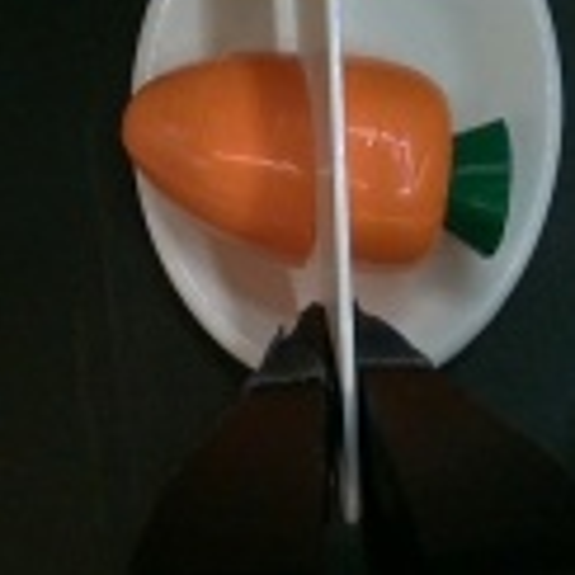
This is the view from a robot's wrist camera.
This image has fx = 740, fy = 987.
Estimate how far the spot at pixel column 369, row 11 lies from the spot at pixel column 516, row 534 in the physical scene. A rough figure will do. approx. 0.15 metres
Straight-line distance, the spot at pixel column 280, row 16 to the spot at pixel column 421, row 205? A rough figure will do. approx. 0.06 metres
The spot at pixel column 525, row 478 — depth? A rough figure will do. approx. 0.09 metres
